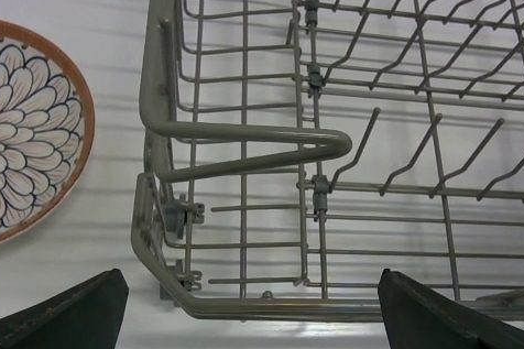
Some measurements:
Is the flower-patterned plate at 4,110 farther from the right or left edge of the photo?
right
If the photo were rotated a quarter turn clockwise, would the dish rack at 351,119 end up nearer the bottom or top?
bottom
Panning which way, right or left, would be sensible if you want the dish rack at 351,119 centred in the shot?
right
